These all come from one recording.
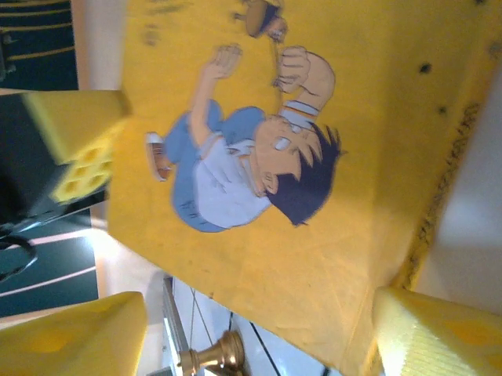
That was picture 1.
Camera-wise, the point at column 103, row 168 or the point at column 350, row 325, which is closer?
The point at column 350, row 325

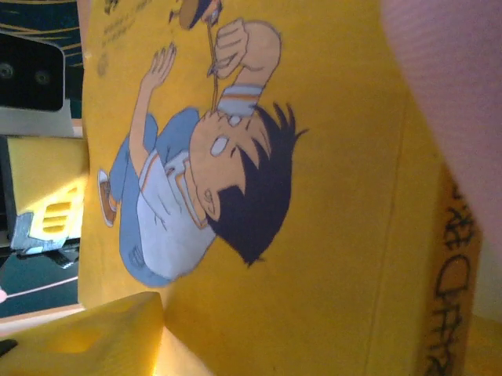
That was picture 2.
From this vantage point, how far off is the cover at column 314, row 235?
2.3 inches

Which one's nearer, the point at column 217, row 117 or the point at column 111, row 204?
The point at column 217, row 117

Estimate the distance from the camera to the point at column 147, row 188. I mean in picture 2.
4.0 inches

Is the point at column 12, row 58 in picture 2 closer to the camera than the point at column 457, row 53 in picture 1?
No

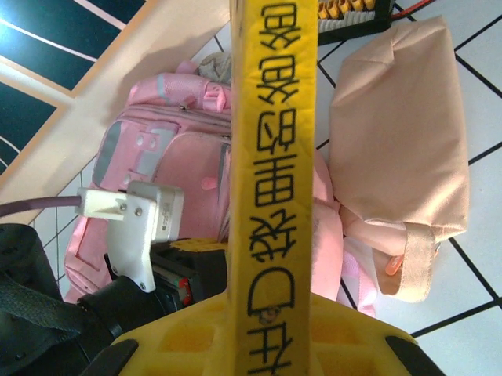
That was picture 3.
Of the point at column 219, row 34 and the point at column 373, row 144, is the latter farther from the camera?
No

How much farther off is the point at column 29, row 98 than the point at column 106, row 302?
11.3 inches

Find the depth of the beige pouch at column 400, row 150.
10.7 inches

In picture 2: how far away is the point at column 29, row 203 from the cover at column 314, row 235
5.2 inches

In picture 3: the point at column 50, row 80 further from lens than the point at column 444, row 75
Yes

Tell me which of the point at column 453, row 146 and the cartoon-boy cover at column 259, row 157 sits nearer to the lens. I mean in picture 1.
The point at column 453, row 146

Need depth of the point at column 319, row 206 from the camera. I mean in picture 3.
11.5 inches

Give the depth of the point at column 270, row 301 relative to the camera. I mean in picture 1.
4.8 inches

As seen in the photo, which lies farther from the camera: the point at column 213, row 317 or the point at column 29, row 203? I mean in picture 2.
The point at column 29, row 203

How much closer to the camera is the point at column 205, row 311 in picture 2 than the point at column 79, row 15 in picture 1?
10.6 inches

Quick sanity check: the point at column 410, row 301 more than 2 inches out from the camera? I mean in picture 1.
Yes

